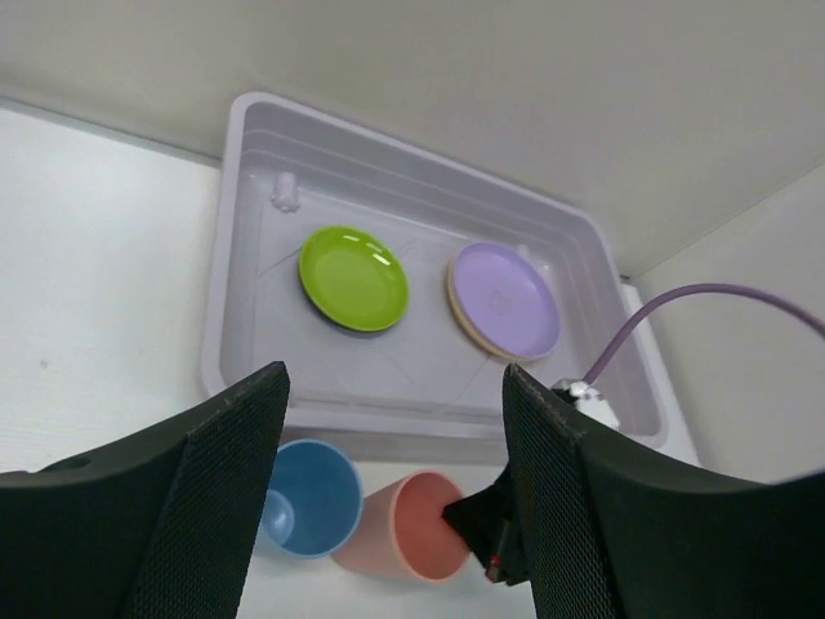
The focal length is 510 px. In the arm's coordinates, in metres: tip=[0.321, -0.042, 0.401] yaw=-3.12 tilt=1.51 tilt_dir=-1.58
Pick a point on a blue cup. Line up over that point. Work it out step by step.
Blue cup: at (313, 506)
Going straight down, the gripper lands at: (176, 561)
Gap right in the image ≈ 0.096 m
Gap up in the image ≈ 0.048 m
Image right, in the arm's axes = (cos(yaw), sin(yaw)) = (cos(-3.12), sin(-3.12)) = (-1.000, -0.022)
Image up, in the arm's axes = (-sin(yaw), cos(yaw)) = (0.022, -1.000)
Move = gap right · image right + gap up · image up = 0.096 · (-1.000, -0.022) + 0.048 · (0.022, -1.000) = (-0.095, -0.050) m
New position = tip + move = (0.321, -0.042) + (-0.095, -0.050) = (0.226, -0.092) m
Length of the move = √((-0.095)² + (-0.050)²) = 0.107 m
Lined up to begin with (within 0.02 m)? 0.107 ≥ 0.02, so no
